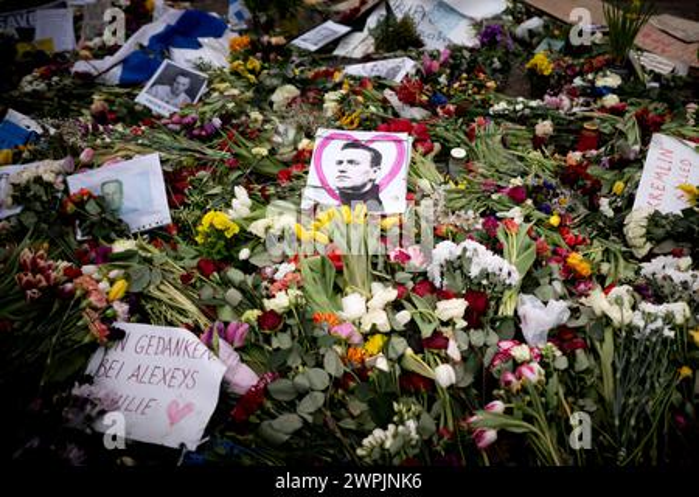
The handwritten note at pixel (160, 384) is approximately 0.29 m in width.
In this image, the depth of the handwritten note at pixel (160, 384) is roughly 1.41 m.
